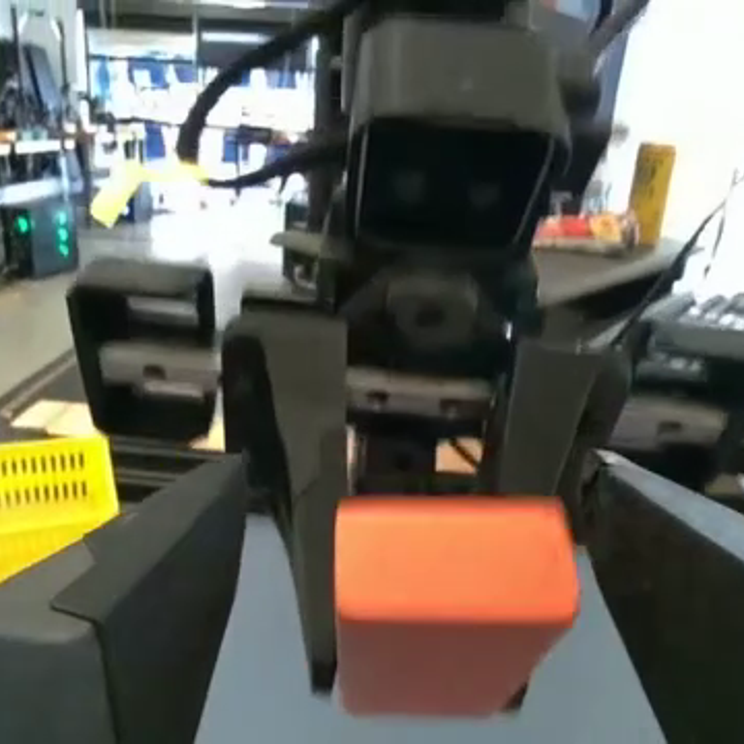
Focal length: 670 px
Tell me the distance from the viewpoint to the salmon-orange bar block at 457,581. Looks like 0.081 meters.
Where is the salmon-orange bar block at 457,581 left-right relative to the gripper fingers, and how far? Best guess: 0.003 meters right.
